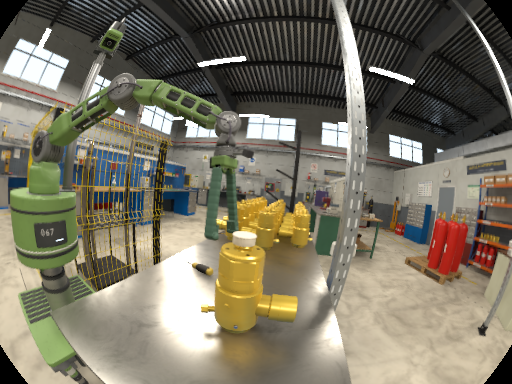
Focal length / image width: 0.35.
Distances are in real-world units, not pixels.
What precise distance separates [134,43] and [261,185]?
8665mm

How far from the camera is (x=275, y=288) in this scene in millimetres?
603

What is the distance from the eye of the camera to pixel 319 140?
314.55 inches

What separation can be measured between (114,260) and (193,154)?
8.462m

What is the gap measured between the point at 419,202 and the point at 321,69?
6314 mm

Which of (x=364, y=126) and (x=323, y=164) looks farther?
(x=323, y=164)

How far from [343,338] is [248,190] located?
25.620ft

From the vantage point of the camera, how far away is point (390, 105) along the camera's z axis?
199.25 inches

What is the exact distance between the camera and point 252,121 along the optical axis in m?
8.677

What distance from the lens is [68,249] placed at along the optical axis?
0.391m

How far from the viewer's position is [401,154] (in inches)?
274.45

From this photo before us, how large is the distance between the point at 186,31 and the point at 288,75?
13.990 ft

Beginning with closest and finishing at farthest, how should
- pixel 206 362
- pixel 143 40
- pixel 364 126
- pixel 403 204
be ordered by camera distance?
1. pixel 206 362
2. pixel 364 126
3. pixel 143 40
4. pixel 403 204

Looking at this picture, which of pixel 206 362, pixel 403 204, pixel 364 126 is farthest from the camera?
pixel 403 204

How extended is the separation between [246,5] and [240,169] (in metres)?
6.845

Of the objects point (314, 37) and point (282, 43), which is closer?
point (314, 37)

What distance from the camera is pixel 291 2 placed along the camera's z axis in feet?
9.156

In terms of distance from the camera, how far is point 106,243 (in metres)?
2.212

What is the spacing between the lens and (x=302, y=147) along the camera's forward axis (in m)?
8.170

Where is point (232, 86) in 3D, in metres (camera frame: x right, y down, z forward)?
(-1.107, -4.970, 7.415)

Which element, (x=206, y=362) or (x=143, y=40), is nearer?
(x=206, y=362)

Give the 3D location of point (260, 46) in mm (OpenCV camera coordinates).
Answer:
(157, -5074, 4828)

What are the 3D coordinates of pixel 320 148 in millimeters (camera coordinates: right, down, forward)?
(3061, -2065, 7985)
